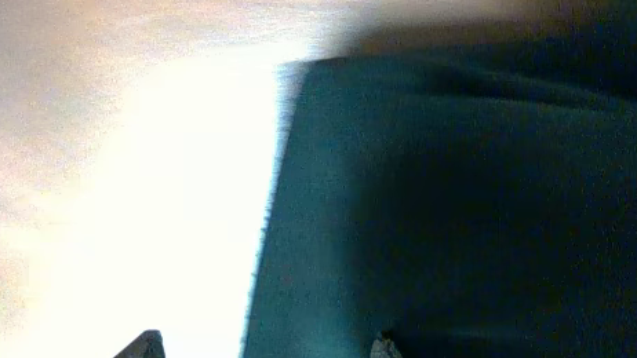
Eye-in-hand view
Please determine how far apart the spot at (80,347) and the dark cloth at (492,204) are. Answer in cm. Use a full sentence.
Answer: A string stretched from the spot at (80,347) to the dark cloth at (492,204) would measure 19.4 cm.
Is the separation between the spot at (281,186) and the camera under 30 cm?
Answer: yes
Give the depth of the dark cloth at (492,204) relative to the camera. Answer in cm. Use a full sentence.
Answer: The distance between the lens and the dark cloth at (492,204) is 12.9 cm.
